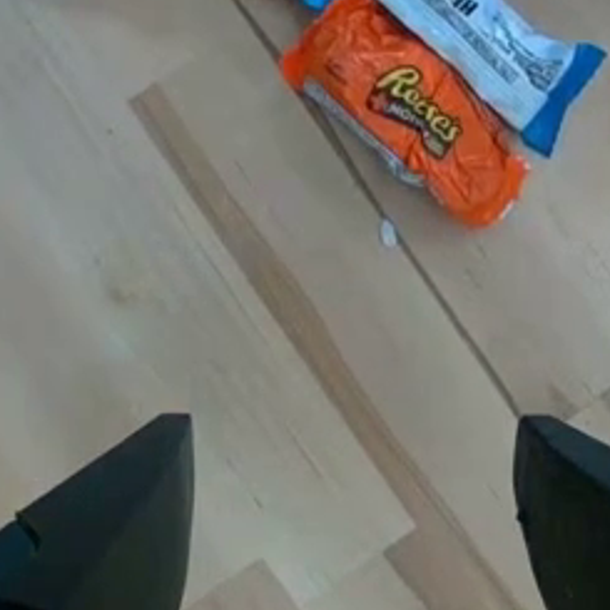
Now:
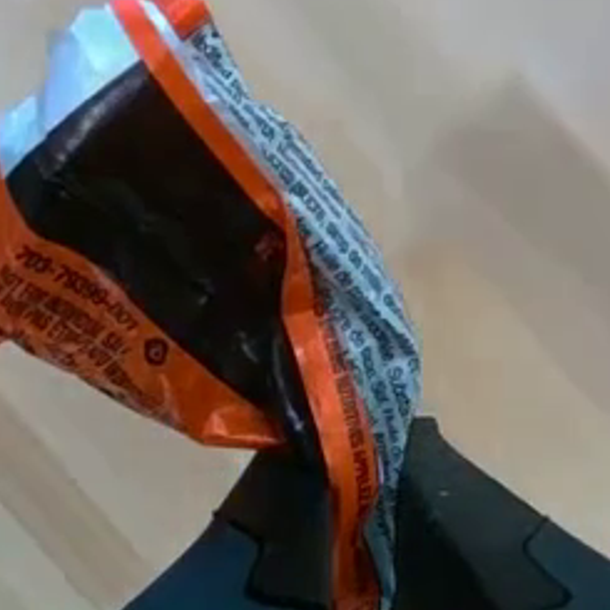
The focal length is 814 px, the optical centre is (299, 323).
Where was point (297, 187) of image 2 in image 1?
moved
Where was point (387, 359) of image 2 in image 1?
moved
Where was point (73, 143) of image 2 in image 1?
moved
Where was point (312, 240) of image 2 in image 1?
moved
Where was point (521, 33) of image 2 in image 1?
[274, 519]
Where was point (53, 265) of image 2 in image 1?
moved
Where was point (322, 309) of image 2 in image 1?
moved
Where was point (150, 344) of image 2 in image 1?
moved
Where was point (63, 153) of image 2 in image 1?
moved
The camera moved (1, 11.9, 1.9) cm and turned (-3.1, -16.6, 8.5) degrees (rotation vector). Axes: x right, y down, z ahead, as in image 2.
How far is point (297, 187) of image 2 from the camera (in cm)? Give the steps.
Match in image 1: it moved, so can't triangulate
Estimated depth ≈ 8.9 cm
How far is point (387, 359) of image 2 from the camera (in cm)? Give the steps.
Match in image 1: it moved, so can't triangulate
Estimated depth ≈ 9.3 cm
